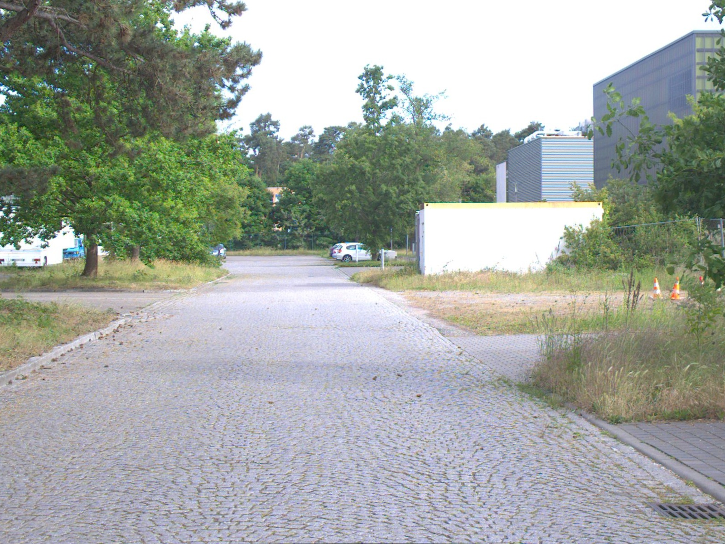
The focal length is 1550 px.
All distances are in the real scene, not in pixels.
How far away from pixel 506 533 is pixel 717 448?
167 inches

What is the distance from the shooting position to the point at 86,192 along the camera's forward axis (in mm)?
52978

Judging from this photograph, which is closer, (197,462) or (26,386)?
(197,462)

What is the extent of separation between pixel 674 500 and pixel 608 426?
3.86 metres

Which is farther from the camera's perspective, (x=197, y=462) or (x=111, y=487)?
(x=197, y=462)

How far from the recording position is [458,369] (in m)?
18.7

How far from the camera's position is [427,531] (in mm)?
8370

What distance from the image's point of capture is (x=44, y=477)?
1038 cm

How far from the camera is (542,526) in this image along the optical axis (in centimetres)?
863

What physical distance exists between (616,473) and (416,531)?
2995mm

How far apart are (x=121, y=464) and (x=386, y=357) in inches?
385

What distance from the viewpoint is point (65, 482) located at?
10.1 meters

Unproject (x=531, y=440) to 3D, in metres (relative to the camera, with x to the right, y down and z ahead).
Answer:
(1.36, 1.35, 12.51)

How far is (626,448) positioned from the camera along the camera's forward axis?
40.8ft

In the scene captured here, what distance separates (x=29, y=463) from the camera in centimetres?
1108

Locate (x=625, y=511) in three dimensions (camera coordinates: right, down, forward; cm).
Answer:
(157, 142, 929)

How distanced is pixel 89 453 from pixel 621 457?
401cm

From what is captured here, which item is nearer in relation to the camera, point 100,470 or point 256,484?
point 256,484

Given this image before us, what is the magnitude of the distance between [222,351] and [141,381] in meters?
4.24

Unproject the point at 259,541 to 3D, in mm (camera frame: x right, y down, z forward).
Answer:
(-533, 1382, 8041)

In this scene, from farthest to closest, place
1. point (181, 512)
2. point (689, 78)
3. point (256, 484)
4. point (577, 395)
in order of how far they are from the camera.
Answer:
point (689, 78), point (577, 395), point (256, 484), point (181, 512)

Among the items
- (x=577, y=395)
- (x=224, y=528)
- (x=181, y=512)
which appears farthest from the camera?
(x=577, y=395)

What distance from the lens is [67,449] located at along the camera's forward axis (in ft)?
38.5
